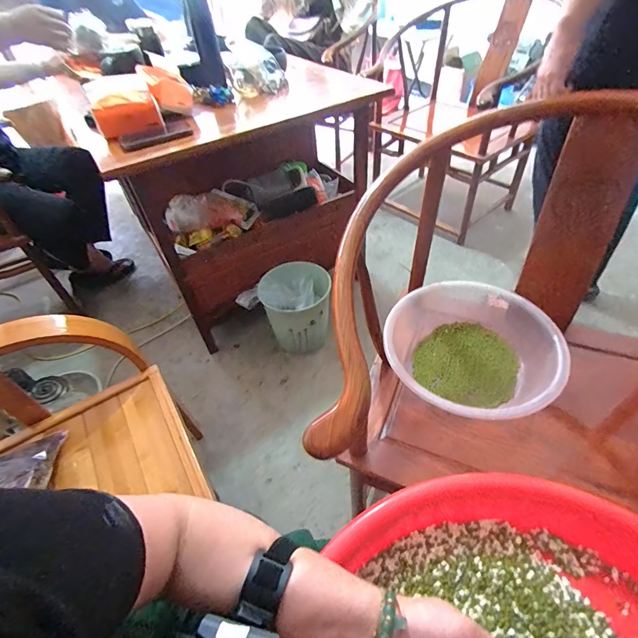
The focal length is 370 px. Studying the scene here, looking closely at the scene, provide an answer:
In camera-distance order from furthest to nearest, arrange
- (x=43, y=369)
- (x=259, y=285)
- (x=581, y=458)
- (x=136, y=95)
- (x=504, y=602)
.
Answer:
(x=43, y=369) > (x=259, y=285) > (x=136, y=95) > (x=581, y=458) > (x=504, y=602)

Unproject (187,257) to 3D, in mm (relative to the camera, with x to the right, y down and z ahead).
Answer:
(-396, -185, 1110)

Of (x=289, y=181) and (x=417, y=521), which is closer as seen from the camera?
(x=417, y=521)

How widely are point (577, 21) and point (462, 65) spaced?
1.771 meters

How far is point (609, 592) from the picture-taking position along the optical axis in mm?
400

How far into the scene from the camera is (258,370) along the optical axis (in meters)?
1.236

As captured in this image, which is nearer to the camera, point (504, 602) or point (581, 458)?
point (504, 602)

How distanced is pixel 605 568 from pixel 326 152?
2076mm

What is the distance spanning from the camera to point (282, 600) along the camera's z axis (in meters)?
0.317

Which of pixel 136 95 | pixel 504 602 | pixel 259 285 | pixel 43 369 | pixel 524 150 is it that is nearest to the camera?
pixel 504 602

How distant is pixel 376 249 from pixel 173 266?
854 millimetres

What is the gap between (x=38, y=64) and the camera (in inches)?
49.46

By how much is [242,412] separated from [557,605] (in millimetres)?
911

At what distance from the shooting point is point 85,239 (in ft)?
5.116

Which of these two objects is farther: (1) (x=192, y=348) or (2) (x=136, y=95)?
(1) (x=192, y=348)

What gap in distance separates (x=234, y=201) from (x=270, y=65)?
39.3 centimetres

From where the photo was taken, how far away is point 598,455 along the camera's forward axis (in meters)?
0.591

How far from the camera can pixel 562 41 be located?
70.1 centimetres

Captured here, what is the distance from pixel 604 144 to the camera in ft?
1.956

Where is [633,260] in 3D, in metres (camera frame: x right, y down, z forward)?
(1.201, -0.222, 1.404)

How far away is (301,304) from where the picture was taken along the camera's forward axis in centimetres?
115.2

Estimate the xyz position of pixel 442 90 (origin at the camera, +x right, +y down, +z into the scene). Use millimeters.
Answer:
(750, -1384, 2228)

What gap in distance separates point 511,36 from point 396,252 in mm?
887
